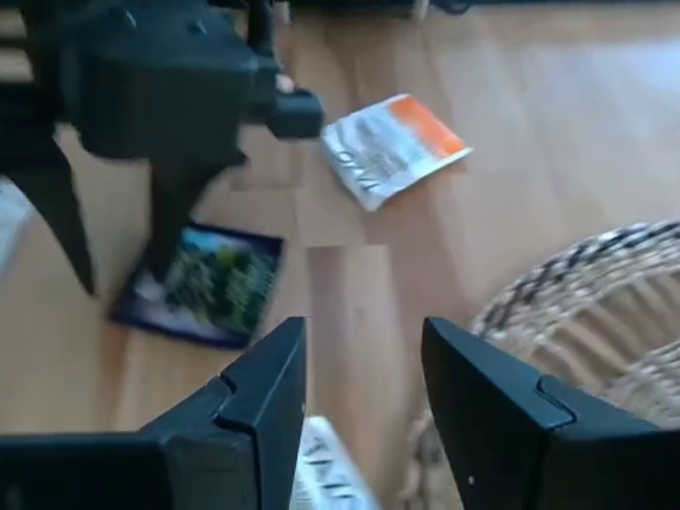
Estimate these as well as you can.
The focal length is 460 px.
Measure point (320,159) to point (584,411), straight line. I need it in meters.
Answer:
0.235
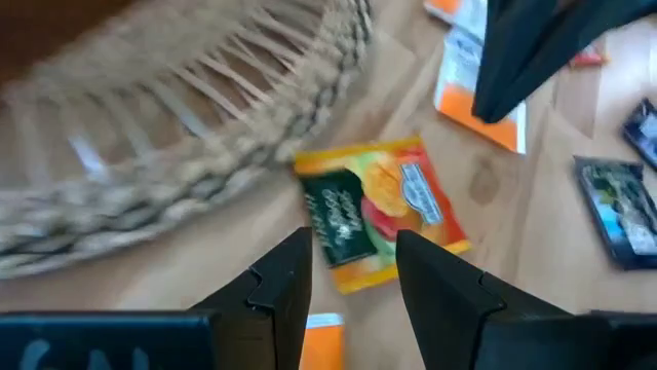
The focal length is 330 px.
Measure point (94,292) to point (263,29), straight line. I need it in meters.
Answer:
0.142
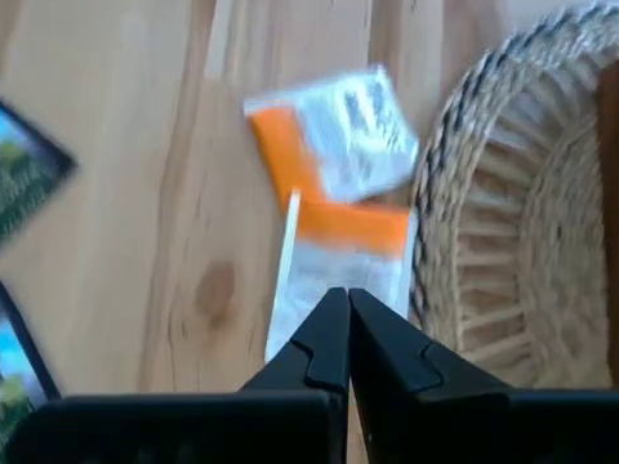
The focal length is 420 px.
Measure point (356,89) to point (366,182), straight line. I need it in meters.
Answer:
0.054
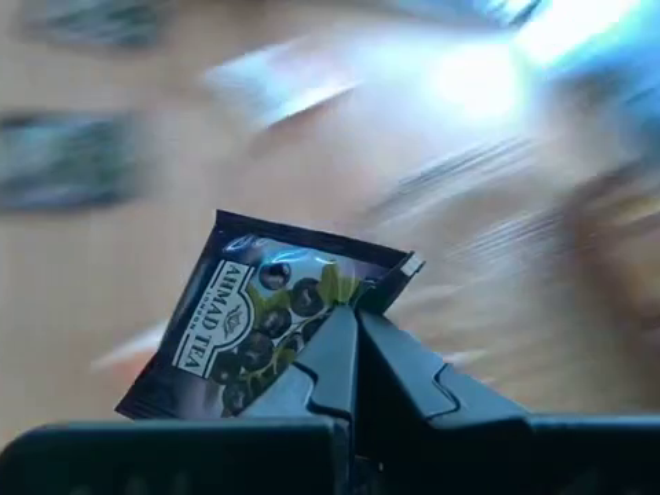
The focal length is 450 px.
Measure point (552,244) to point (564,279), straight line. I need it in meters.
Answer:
0.032
